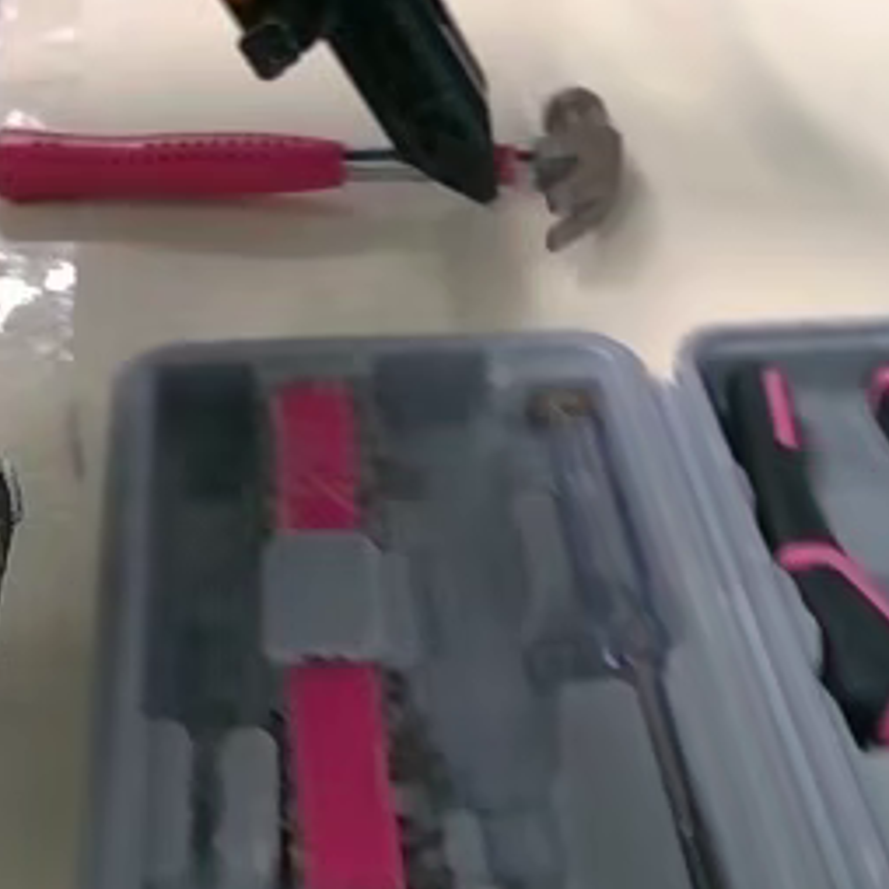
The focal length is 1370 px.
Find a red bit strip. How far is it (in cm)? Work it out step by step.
Pixel: (334, 698)
Edges: (296, 788), (386, 778)
Span in the image = √((386 − 296)² + (788 − 778)²) = 91 px
Real span ≈ 1.5 cm
Distance = focal length × real span / span in the image = 1370 × 1.5 / 91 = 22.6 cm
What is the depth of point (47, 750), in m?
0.26
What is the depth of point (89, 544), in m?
0.30
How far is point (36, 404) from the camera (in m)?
0.33
